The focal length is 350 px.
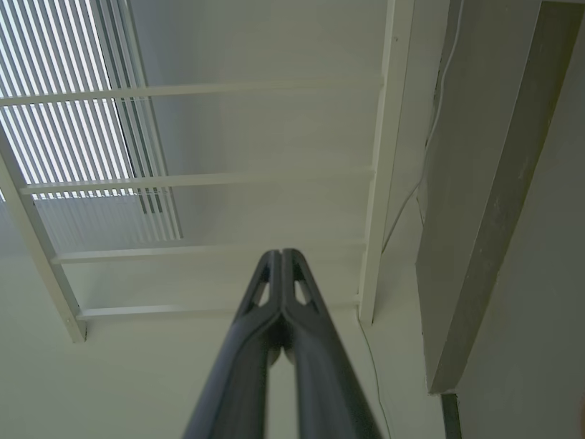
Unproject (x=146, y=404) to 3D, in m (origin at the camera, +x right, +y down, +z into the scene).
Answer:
(-0.423, 0.539, 0.965)

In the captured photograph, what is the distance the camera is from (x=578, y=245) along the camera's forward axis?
55.0 centimetres

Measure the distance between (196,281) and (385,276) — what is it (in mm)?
578

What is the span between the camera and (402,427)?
0.978 meters

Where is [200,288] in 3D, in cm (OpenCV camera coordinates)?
(-28.1, 21.1, 104.7)

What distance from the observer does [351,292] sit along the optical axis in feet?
3.364

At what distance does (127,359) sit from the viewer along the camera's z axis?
99.5 cm

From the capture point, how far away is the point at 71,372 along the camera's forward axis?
96.8 centimetres

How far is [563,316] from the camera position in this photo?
581 millimetres

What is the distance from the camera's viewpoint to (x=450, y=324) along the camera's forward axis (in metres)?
0.894

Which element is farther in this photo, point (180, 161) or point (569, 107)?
point (180, 161)

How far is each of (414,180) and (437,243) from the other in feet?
0.642

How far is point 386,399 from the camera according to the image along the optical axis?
992mm

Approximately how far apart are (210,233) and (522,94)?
0.820 meters

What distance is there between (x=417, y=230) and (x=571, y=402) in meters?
0.494

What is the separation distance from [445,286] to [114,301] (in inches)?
36.33

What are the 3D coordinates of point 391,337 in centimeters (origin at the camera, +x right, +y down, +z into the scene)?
(29.2, 35.0, 103.9)

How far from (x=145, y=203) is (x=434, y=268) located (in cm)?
77.1

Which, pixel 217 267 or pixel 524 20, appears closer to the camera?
pixel 524 20

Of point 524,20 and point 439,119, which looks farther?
point 439,119

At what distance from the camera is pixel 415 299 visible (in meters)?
1.077
